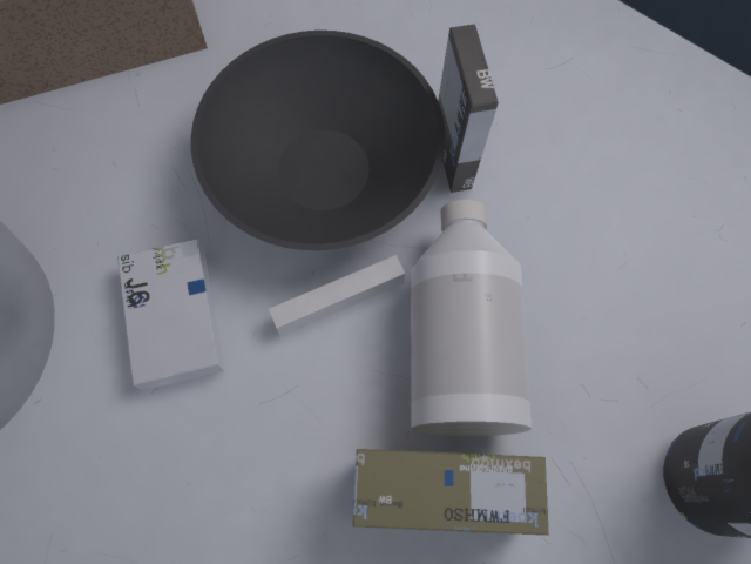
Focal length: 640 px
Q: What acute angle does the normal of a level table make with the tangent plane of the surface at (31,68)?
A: 0°.
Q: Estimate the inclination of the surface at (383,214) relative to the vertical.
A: 42°.
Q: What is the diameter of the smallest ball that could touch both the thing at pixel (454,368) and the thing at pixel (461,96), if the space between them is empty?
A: 31 millimeters.
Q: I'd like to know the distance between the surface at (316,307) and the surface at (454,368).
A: 107 millimeters.
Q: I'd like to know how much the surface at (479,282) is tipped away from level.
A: 4°.
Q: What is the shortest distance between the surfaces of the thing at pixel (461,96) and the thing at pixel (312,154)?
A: 4 millimeters.
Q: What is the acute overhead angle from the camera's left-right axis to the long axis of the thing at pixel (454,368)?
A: 89°.
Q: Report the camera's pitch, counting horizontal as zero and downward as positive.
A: 70°.
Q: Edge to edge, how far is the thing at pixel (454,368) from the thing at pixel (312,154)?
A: 15 millimeters.
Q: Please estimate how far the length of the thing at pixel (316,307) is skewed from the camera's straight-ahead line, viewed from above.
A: 65°.
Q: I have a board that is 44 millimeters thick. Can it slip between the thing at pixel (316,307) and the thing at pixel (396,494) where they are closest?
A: Yep.
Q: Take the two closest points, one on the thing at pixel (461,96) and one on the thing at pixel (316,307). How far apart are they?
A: 70 millimeters.
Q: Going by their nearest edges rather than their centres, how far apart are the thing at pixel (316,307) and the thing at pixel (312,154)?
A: 22 millimeters.
